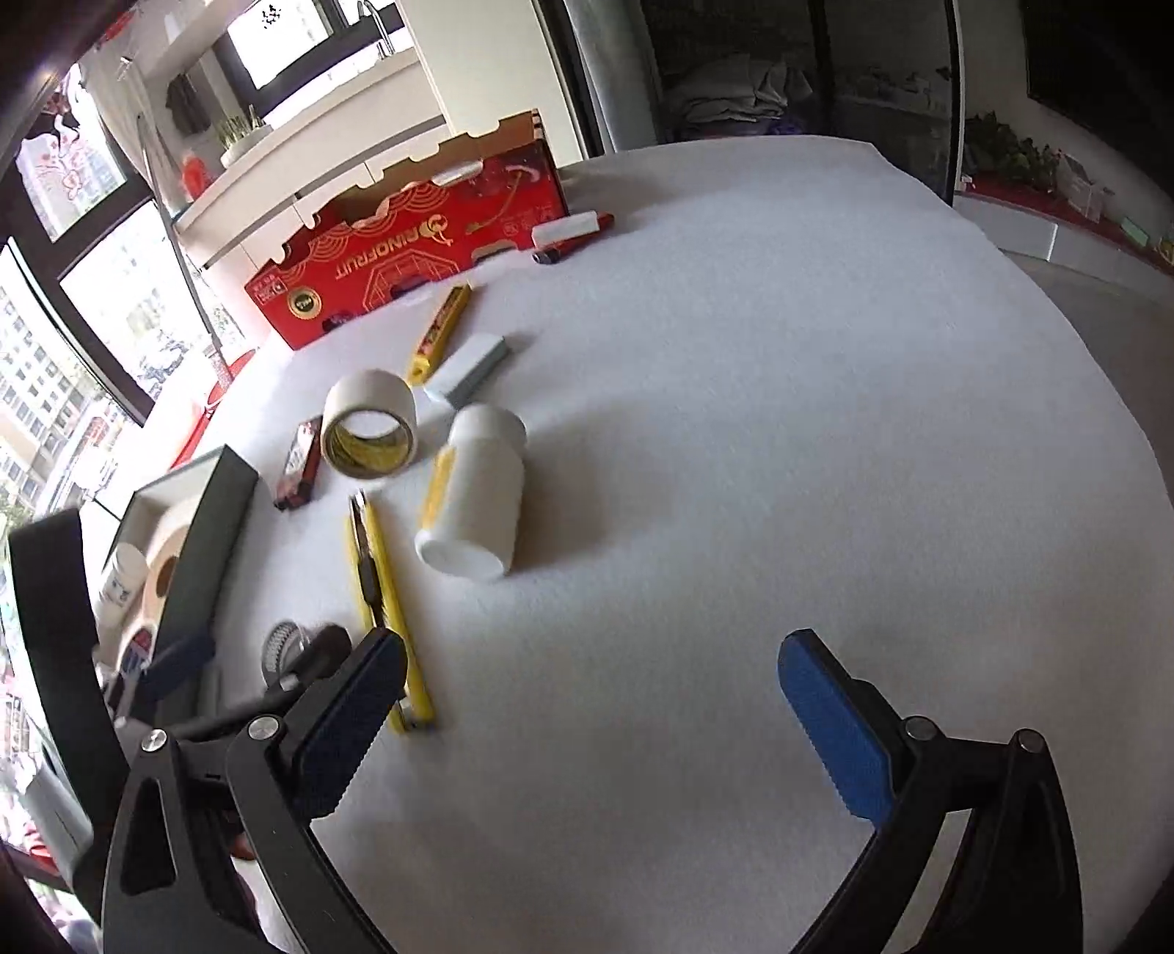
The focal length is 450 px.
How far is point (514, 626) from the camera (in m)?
0.15
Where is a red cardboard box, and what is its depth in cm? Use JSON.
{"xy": [467, 203], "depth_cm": 27.5}
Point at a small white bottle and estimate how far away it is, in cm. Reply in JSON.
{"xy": [467, 534], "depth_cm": 14.1}
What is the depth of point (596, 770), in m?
0.12
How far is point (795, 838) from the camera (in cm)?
9.4
